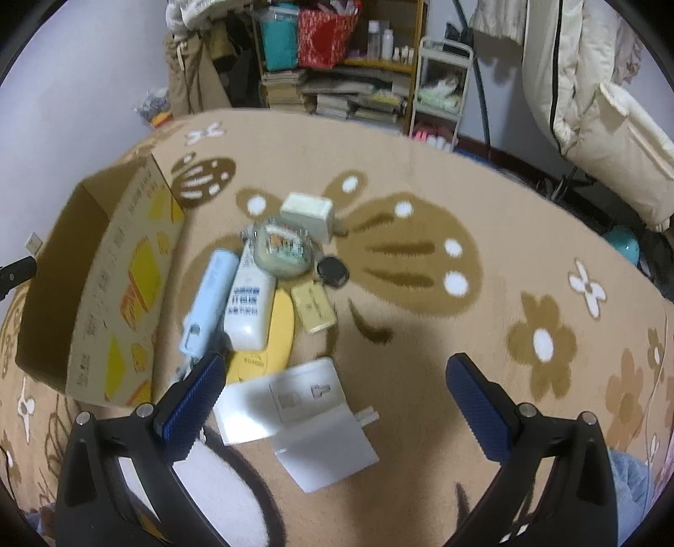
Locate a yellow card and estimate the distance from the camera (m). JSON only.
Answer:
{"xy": [314, 307], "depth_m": 0.237}

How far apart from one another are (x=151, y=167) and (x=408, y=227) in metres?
0.291

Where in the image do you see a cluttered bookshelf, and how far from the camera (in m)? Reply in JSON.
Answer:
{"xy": [337, 76], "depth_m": 0.879}

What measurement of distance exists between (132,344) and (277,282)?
0.524ft

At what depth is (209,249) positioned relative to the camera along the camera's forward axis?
0.272 metres

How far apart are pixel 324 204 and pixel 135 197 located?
19.1 cm

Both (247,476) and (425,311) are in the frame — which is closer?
(247,476)

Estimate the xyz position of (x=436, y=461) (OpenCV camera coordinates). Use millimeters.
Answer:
(83, 149, 162)

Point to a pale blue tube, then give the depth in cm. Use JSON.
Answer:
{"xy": [209, 303], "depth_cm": 21.7}

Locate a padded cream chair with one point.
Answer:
(590, 105)

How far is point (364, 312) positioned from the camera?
9.21 inches

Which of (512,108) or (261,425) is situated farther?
(512,108)

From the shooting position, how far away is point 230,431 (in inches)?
6.65

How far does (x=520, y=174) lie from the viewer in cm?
101.9

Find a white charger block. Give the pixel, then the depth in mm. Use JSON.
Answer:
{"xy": [308, 213], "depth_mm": 242}

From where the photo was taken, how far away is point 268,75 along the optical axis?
0.854 m

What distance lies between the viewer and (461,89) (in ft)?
2.419

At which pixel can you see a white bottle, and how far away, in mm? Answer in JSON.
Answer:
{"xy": [249, 307], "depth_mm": 215}

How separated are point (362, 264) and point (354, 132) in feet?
0.895

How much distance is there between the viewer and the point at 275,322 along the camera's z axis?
228mm

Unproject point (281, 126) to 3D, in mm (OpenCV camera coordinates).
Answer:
(-97, -280, 409)

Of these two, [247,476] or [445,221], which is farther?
[445,221]

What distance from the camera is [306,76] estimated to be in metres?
0.882
